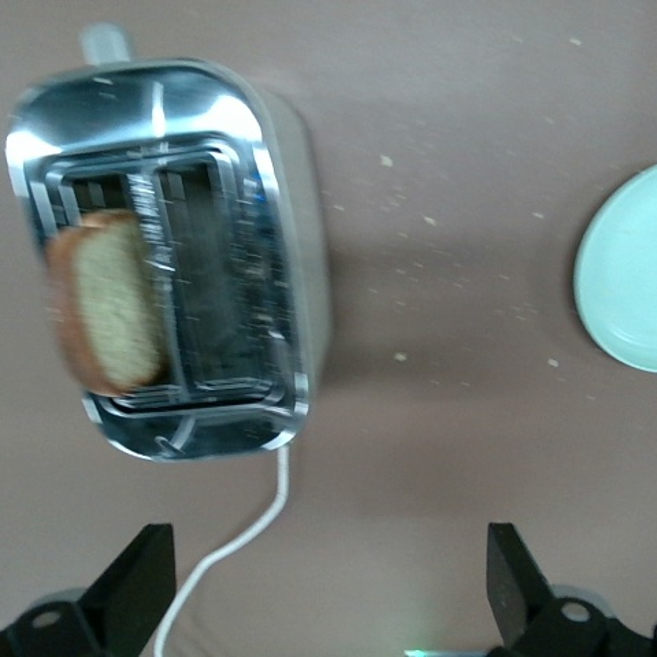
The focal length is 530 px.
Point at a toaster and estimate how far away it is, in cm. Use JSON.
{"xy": [167, 140], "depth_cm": 29.2}
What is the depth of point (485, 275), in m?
0.499
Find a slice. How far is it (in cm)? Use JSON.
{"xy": [107, 314], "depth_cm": 30.1}
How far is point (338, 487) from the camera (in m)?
0.580
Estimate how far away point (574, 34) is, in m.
0.431
